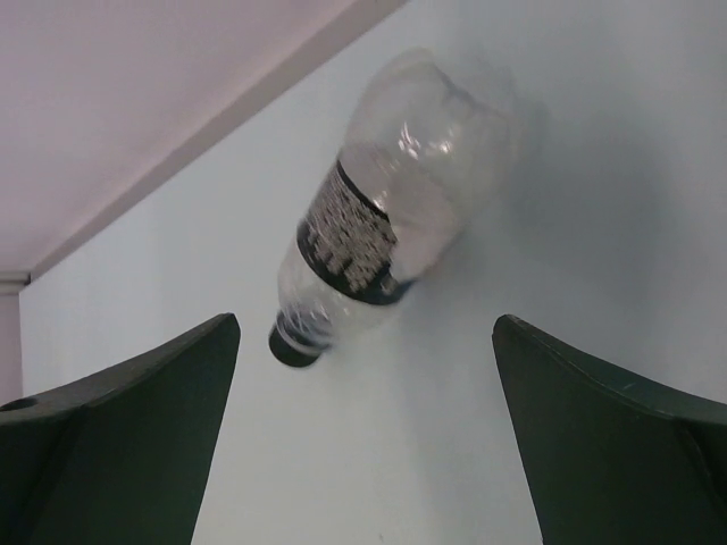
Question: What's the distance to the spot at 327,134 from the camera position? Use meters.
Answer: The camera is 0.253 m from the spot at 327,134.

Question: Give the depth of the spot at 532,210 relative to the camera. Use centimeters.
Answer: 17.9 cm.

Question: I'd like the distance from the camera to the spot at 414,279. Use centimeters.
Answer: Estimated at 18.5 cm.

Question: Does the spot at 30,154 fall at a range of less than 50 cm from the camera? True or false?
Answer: True

